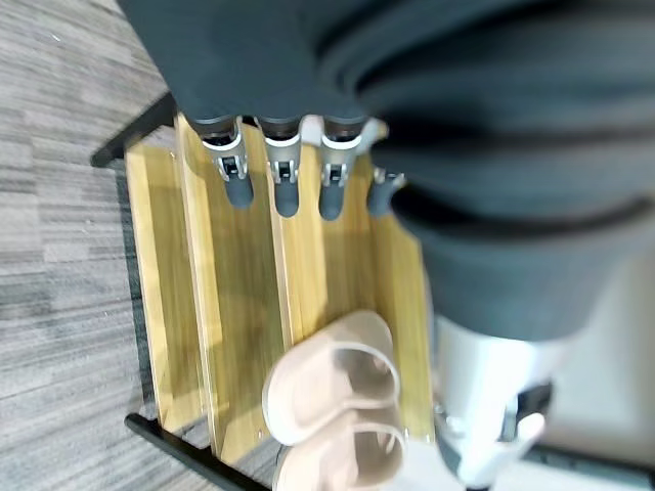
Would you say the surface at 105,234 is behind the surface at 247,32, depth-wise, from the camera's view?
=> yes
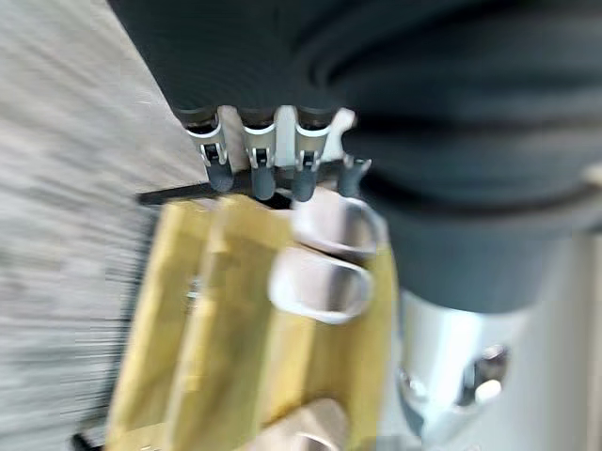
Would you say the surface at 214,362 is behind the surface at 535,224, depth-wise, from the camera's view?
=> yes
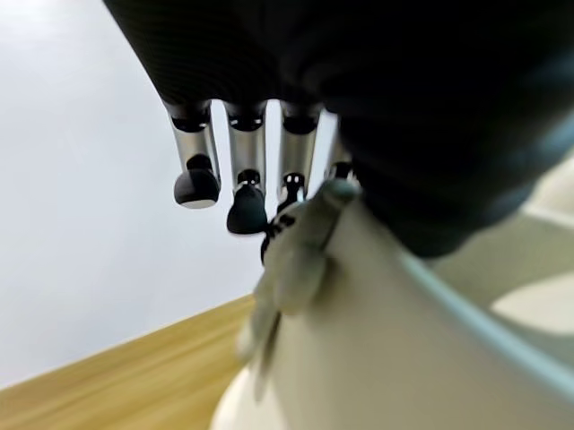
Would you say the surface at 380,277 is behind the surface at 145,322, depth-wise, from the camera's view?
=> no
